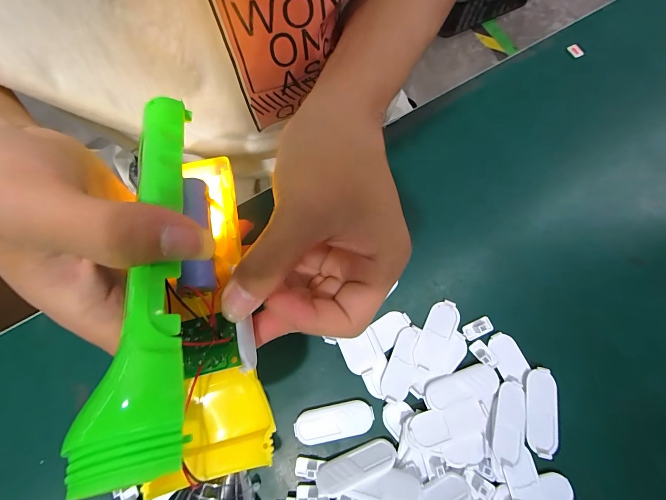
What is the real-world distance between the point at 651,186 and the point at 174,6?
1.146ft

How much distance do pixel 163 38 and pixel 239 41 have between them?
4.2cm

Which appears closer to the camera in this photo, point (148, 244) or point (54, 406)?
point (148, 244)

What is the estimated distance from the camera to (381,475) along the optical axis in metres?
0.19

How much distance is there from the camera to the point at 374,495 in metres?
0.18

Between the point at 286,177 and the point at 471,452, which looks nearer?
the point at 286,177

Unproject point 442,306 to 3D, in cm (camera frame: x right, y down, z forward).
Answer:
(7.7, 4.0, 22.3)

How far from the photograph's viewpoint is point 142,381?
9.2cm

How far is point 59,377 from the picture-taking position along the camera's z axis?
208 mm

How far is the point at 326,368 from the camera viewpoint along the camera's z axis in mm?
212

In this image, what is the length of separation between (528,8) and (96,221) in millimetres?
1682

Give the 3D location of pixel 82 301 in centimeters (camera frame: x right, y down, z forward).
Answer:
(-9.4, 1.9, 12.0)

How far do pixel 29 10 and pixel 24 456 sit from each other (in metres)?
0.26

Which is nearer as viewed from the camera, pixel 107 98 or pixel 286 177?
pixel 286 177

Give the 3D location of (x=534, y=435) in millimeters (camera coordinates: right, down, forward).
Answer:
(125, 115, 197)

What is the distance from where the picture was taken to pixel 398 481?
0.598ft

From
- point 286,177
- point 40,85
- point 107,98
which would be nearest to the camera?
point 286,177

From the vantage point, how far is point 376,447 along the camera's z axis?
0.648ft

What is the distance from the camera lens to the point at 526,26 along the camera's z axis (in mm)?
1218

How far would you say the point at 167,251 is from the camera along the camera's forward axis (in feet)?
0.35

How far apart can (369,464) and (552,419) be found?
0.392ft

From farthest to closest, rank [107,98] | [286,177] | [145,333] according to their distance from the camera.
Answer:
[107,98] > [286,177] > [145,333]

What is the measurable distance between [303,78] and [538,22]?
148.5 centimetres
